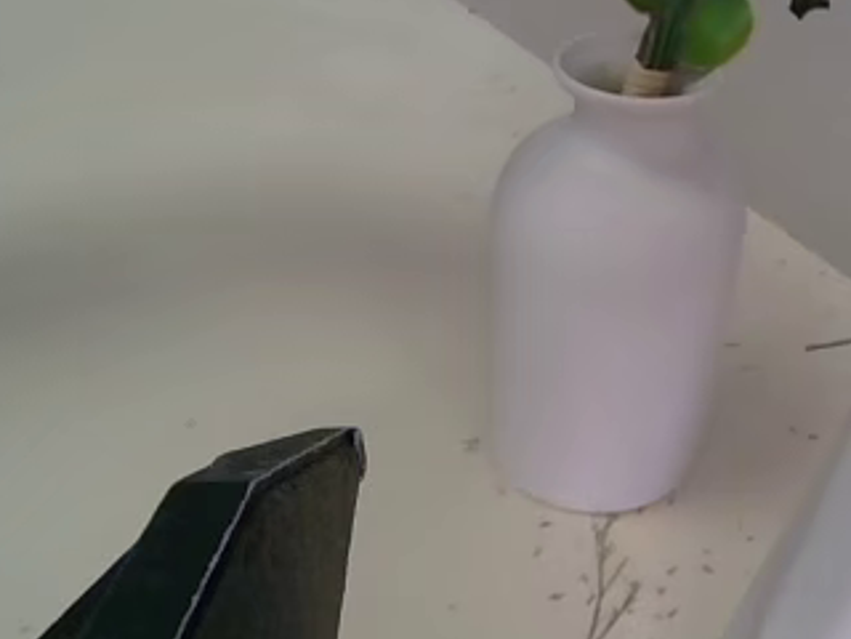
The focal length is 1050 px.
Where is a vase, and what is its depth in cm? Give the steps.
Position in the image: (618, 227)
Endpoints: (492, 258), (728, 297)
Span in pixels = √((728 - 492)² + (297 - 258)²) = 239 px
Real span ≈ 7.1 cm
Depth = focal length × real span / span in pixels = 1050 × 7.1 / 239 = 31.2 cm
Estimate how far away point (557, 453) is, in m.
0.332
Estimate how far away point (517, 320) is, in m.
0.311
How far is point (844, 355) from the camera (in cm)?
42.9
